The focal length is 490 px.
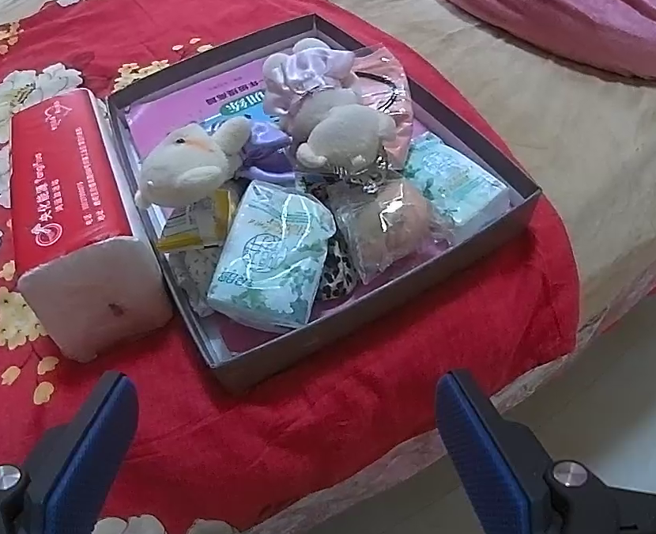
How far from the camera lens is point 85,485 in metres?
0.083

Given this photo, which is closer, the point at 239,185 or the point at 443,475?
the point at 239,185

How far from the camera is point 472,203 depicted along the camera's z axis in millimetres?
282

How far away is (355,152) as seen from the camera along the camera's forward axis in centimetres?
26.7

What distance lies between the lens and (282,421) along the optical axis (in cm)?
25.4

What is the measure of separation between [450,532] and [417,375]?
1.560 ft

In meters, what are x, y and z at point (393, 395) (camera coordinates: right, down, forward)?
(0.038, 0.073, 0.269)

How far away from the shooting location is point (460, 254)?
0.892ft

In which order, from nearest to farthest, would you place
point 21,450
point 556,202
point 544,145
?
point 21,450 → point 556,202 → point 544,145

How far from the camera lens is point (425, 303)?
0.280 meters

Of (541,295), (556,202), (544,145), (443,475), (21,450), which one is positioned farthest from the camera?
(443,475)

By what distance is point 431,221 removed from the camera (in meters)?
0.265

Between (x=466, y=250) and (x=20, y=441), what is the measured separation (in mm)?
284

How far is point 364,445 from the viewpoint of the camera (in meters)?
0.276

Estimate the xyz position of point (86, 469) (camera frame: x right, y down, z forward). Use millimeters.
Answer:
(-48, 42, 84)

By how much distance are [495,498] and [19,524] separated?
0.091 m

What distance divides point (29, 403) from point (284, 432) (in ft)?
0.501

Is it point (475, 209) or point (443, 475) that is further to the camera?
point (443, 475)

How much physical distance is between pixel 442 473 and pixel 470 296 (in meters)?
0.475

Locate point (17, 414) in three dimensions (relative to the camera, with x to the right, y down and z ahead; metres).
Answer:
(-0.183, 0.091, 0.237)

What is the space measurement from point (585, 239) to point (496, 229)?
10.0cm

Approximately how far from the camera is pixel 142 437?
0.239 metres
